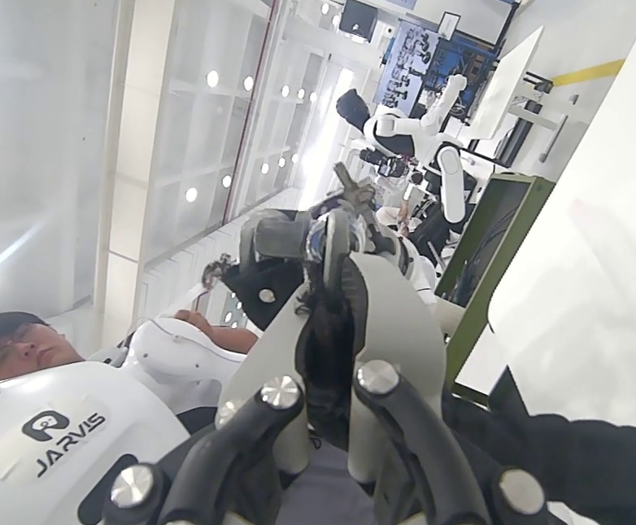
**Question:** Could you estimate how far point <202, 77> is from the camera?
**Answer:** It's 5.1 m away.

**Question:** Could you estimate how far point <102, 495> is from the camera?
**Answer:** It's 0.3 m away.

**Question:** Could you estimate how far point <112, 84> is from the camera?
**Answer:** It's 4.1 m away.

**Question:** Could you estimate how far point <159, 53> is from the camera?
**Answer:** It's 4.1 m away.

**Question:** Could you estimate how far point <19, 411> is from the camera?
**Answer:** It's 0.3 m away.

**Question:** Could you estimate how far point <126, 173> is from the camera?
**Answer:** It's 4.5 m away.

**Question:** Could you tell me how far apart point <102, 495> and point <126, 173> really are?
**Answer:** Roughly 4.8 m in a straight line.

